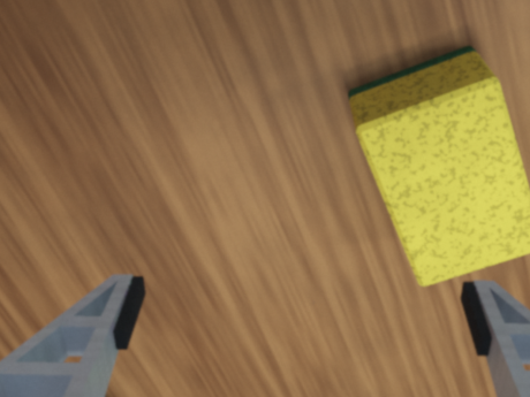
> I need the offset from my fingertips to point (257, 1) along my own left/right, up/down and forward/back axes. (Unit: cm)
2.0 centimeters left, 2.2 centimeters up, 14.4 centimeters forward
> how far sideways is the sponge located at (447, 165) from the tool tip
(Unit: cm)
5.7 centimeters right
> At what distance from the camera does the sponge located at (447, 165) appear in cm?
24.8 centimeters
